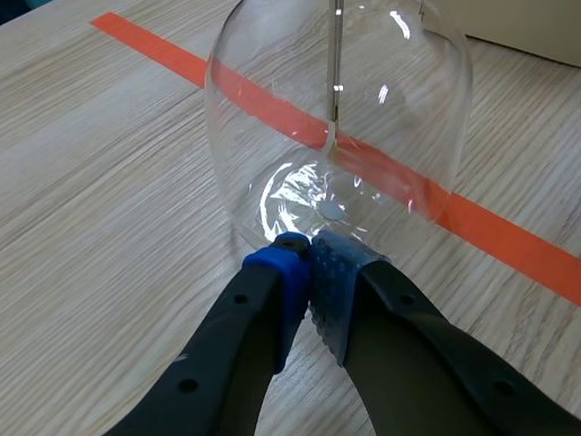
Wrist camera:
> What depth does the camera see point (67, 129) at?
About 24.9 centimetres
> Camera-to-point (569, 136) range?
About 21.4 centimetres
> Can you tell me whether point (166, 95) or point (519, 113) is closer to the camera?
Point (519, 113)
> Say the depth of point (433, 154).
About 15.7 centimetres
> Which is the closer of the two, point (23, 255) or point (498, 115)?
Point (23, 255)
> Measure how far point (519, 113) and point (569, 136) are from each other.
About 2.5 centimetres
